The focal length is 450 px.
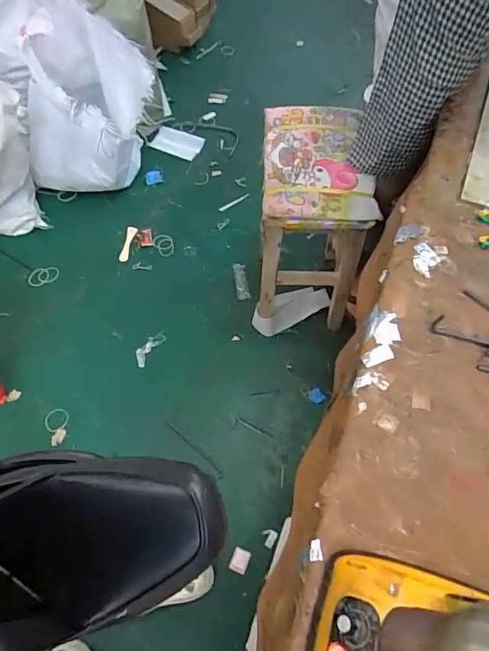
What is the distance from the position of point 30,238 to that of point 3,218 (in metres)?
0.117

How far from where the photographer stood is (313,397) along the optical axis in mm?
1274

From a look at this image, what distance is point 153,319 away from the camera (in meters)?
1.399

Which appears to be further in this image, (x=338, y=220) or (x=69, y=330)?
(x=69, y=330)

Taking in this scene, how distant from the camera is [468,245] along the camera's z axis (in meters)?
0.664

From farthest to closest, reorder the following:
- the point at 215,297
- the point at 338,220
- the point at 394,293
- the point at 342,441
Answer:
the point at 215,297 → the point at 338,220 → the point at 394,293 → the point at 342,441

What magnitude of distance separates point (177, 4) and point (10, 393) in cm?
180.4

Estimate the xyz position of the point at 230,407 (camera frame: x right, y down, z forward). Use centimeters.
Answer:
(-4.1, 23.5, 127.8)

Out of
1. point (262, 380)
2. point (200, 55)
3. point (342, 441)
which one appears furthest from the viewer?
point (200, 55)

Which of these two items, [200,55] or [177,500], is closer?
[177,500]

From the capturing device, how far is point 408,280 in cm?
63.2

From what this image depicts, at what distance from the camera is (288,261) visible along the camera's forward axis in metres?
1.503

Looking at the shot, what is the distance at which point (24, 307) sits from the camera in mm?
1476

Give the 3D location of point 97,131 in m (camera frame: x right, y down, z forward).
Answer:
(-0.477, -0.631, 1.447)

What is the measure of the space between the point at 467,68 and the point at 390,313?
0.463m

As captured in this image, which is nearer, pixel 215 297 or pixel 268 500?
pixel 268 500

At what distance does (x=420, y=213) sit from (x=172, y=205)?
1.095 m

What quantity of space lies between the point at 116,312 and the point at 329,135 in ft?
2.752

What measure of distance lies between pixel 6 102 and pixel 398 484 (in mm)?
1457

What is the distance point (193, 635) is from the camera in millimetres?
1009

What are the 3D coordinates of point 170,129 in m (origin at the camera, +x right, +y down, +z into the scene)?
(-0.297, -0.784, 1.777)

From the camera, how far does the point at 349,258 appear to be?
1.094 metres

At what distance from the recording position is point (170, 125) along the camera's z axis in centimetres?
179.1
